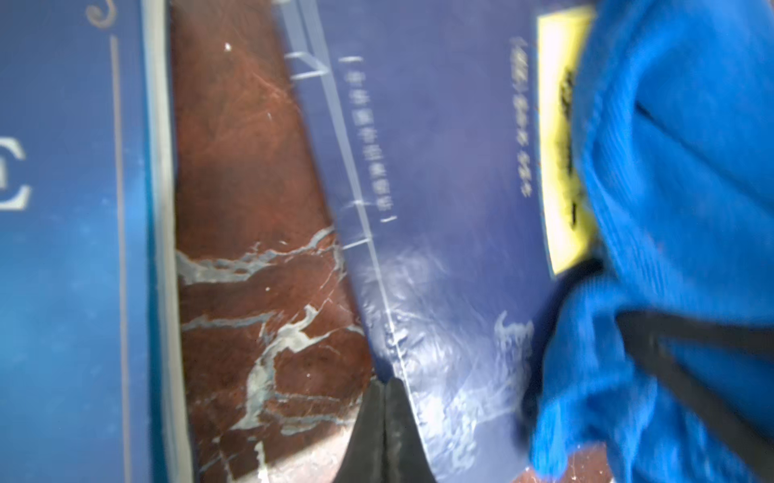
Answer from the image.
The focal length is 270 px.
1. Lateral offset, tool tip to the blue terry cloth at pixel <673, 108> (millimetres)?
right by 105 millimetres
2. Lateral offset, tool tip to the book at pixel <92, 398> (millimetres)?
left by 67 millimetres
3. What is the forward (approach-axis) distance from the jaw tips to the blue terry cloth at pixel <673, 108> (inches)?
1.8 inches
